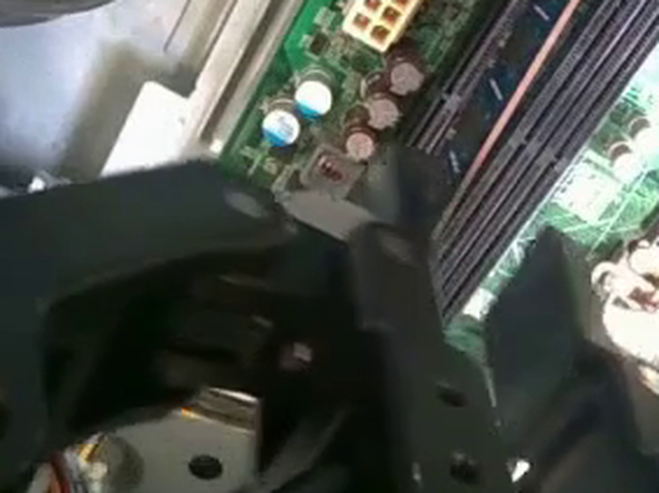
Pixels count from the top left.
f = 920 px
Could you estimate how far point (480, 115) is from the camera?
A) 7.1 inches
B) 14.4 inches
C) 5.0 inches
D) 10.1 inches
A
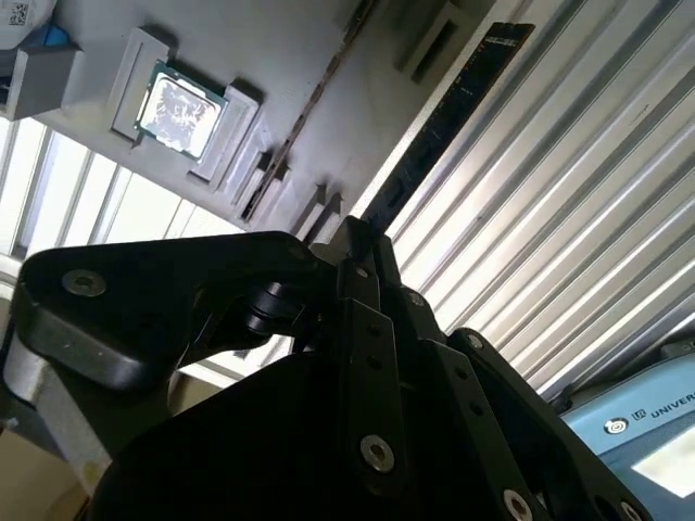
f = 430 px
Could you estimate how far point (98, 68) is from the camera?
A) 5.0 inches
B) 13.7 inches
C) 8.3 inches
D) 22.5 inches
C
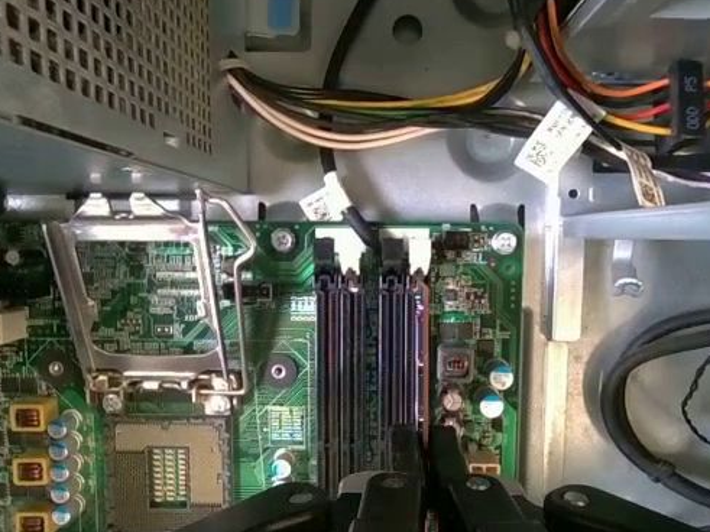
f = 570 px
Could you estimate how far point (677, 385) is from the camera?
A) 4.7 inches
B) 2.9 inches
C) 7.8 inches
C
